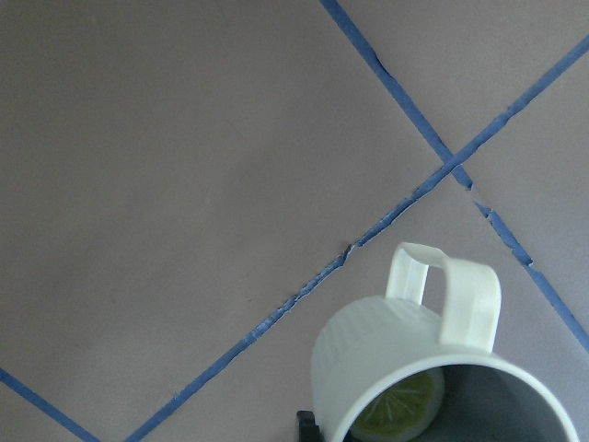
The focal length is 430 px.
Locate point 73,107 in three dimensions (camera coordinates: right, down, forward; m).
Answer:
(-0.162, -0.085, 0.311)

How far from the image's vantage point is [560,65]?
1.138 ft

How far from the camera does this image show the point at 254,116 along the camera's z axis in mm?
328

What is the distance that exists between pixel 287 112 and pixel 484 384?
9.29 inches

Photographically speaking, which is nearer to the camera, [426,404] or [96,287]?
[426,404]

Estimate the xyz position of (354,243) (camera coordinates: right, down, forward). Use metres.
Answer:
(0.051, 0.017, 0.363)

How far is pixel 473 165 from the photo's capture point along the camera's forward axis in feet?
1.176

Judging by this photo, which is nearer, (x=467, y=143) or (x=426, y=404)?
(x=426, y=404)

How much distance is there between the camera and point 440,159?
0.354 m

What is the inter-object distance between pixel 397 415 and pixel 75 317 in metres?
0.279

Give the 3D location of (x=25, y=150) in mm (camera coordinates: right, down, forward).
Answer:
(-199, -54, 314)

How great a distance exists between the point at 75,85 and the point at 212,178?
0.116 meters

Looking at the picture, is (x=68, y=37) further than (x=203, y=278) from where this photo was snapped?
No

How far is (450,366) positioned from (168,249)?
9.41 inches

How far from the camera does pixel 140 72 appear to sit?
1.022ft

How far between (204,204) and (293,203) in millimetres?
71

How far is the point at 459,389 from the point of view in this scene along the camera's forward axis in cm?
17.5

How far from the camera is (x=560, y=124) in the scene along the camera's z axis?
35.9 centimetres

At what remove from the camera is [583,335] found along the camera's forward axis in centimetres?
41.5

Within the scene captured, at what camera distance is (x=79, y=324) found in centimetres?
35.1

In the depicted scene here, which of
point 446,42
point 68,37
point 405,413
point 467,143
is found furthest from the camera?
point 467,143

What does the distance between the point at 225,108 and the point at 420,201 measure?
176mm

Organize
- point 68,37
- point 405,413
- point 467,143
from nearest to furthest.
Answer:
point 405,413
point 68,37
point 467,143
